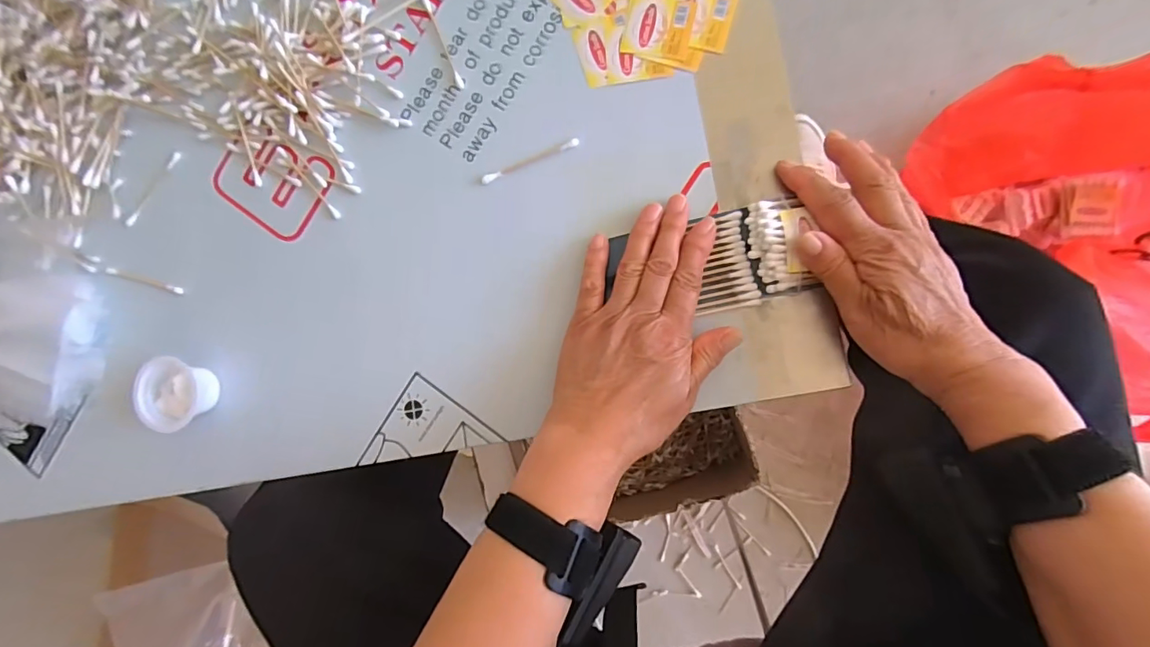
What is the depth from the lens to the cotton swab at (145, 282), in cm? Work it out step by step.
Opposite edges: (105, 270), (185, 293)
Real size across the line of sight ≈ 6.7 cm
Size in the image = √((185 − 105)² + (293 − 270)²) = 83 px
Focal length ≈ 500 px
Distance = focal length × real size / size in the image = 500 × 6.7 / 83 = 40.4 cm
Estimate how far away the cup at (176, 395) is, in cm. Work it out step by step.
Opposite edges: (131, 394), (220, 394)
Real size across the line of sight ≈ 6.7 cm
Size in the image = 220 − 131 = 89 px
Distance = focal length × real size / size in the image = 500 × 6.7 / 89 = 37.6 cm
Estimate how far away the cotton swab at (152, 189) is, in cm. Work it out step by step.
Opposite edges: (178, 151), (124, 225)
Real size across the line of sight ≈ 7.4 cm
Size in the image = √((178 − 124)² + (225 − 151)²) = 92 px
Distance = focal length × real size / size in the image = 500 × 7.4 / 92 = 40.2 cm
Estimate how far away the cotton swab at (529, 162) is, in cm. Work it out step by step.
Opposite edges: (479, 182), (580, 140)
Real size across the line of sight ≈ 7.6 cm
Size in the image = √((580 − 479)² + (182 − 140)²) = 109 px
Distance = focal length × real size / size in the image = 500 × 7.6 / 109 = 34.9 cm
